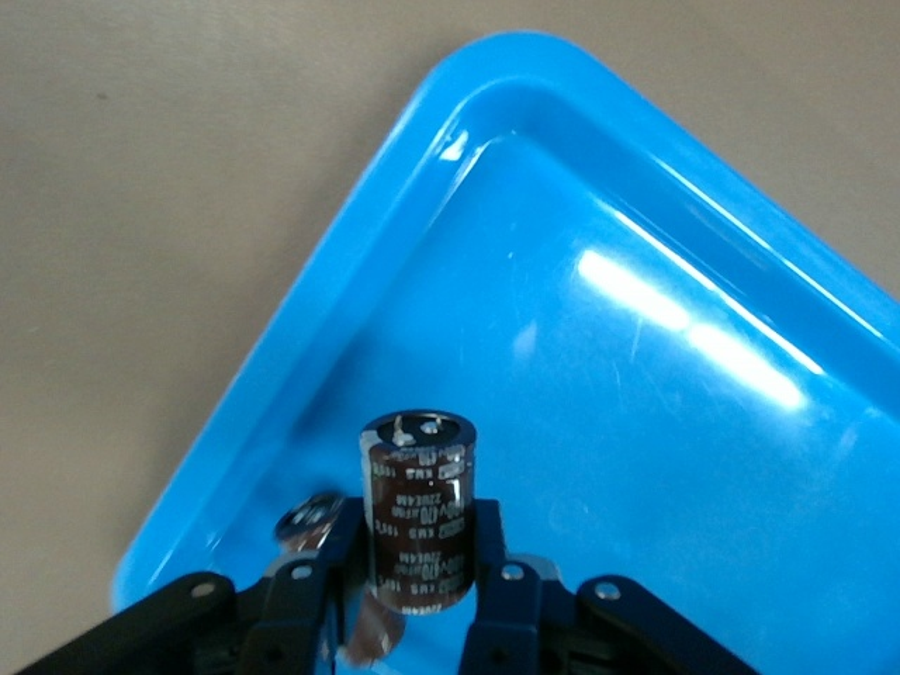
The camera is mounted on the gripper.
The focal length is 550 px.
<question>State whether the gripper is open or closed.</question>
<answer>The gripper is closed around a brown cylindrical capacitor, with its jaws held apart by it.</answer>
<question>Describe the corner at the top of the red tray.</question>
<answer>The tray is blue, not red, and its top corner is rounded.</answer>
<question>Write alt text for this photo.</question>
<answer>A black gripper holds a brown capacitor with printed markings over a shiny blue tray on a tan surface.</answer>
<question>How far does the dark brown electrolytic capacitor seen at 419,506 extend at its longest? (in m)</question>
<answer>Maybe 0.053 m.</answer>
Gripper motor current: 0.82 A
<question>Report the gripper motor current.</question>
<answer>The gripper motor current is 0.82 A.</answer>
